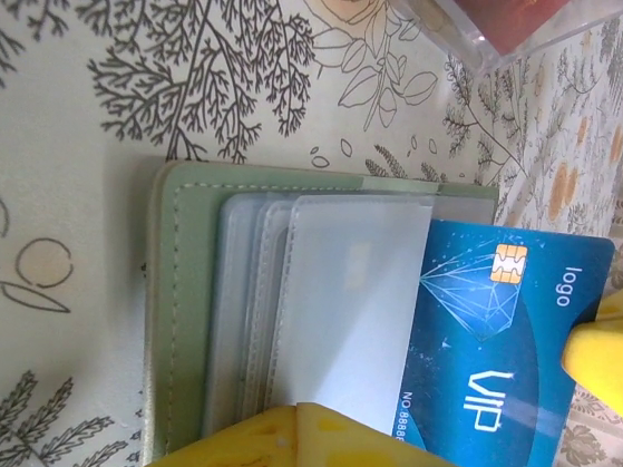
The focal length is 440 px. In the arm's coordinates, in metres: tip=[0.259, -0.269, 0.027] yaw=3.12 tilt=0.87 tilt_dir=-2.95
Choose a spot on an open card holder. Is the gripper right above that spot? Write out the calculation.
Open card holder: pixel (183, 312)
Spot straight below the gripper: (258, 406)
Error right in the picture ≈ -0.020 m
Error up in the picture ≈ 0.031 m
Picture right, in the arm's axes = (cos(yaw), sin(yaw)) = (cos(3.12), sin(3.12)) = (-1.000, 0.022)
Picture up, in the arm's axes = (-sin(yaw), cos(yaw)) = (-0.022, -1.000)
Move = error right × picture right + error up × picture up = -0.020 × (-1.000, 0.022) + 0.031 × (-0.022, -1.000) = (0.019, -0.031) m
Goal = tip + move = (0.259, -0.269) + (0.019, -0.031) = (0.278, -0.300) m
Distance to move = √(0.019² + (-0.031)²) = 0.036 m
Lined up (within 0.02 m)? 0.036 ≥ 0.02, so no
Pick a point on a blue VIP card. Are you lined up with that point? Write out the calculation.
Blue VIP card: pixel (492, 346)
Spot straight below the gripper: (258, 406)
Error right in the picture ≈ 0.064 m
Error up in the picture ≈ 0.000 m
Picture right, in the arm's axes = (cos(yaw), sin(yaw)) = (cos(3.12), sin(3.12)) = (-1.000, 0.022)
Picture up, in the arm's axes = (-sin(yaw), cos(yaw)) = (-0.022, -1.000)
Move = error right × picture right + error up × picture up = 0.064 × (-1.000, 0.022) + 0.000 × (-0.022, -1.000) = (-0.064, 0.001) m
Goal = tip + move = (0.259, -0.269) + (-0.064, 0.001) = (0.195, -0.268) m
Distance to move = √((-0.064)² + 0.001²) = 0.064 m
Lined up (within 0.02 m)? 0.064 ≥ 0.02, so no
